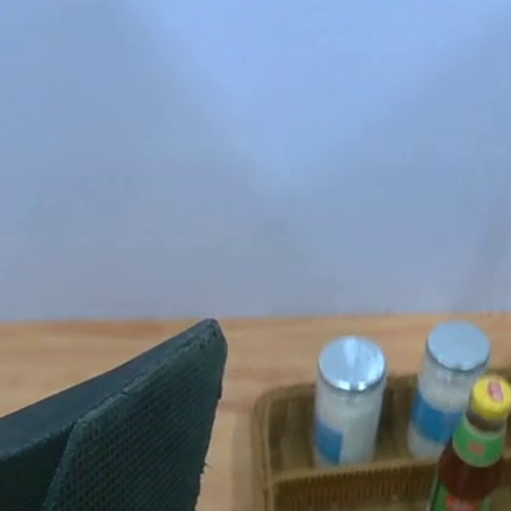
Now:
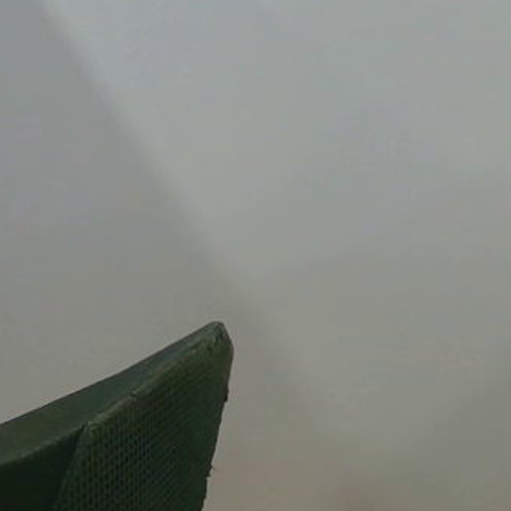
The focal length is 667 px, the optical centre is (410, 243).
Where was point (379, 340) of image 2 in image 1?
[283, 40]
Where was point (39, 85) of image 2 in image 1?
out of view
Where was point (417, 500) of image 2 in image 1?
[331, 226]
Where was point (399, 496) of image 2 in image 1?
[311, 221]
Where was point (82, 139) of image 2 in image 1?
out of view
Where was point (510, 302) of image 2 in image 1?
out of view
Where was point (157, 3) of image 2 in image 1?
out of view
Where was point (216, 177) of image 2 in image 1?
out of view
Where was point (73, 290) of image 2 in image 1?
out of view
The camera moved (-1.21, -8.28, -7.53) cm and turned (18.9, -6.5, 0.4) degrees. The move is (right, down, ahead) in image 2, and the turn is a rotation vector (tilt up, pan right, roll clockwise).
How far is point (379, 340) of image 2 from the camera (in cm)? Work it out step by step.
In image 1: (283, 40)
Lens distortion: small
Corrected for the turn = (283, 40) rotated by (-18.9, 6.5, -0.4) degrees = (364, 268)
Parallax in y = 268 - 340 = -72 px
Pixels from centre = 268 - 243 = 25 px
Depth = (focal length × move down - pixels from centre × move ahead) / parallax = (667 × (-8.28) - 25 × (-7.53)) / (-72) = (-5522.76 - (-188.25)) / (-72) = -5334.51 / (-72) = 74.1 cm
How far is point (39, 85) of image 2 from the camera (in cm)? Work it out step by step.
In image 1: out of view, so can't triangulate
Depth ≈ 62.8 cm
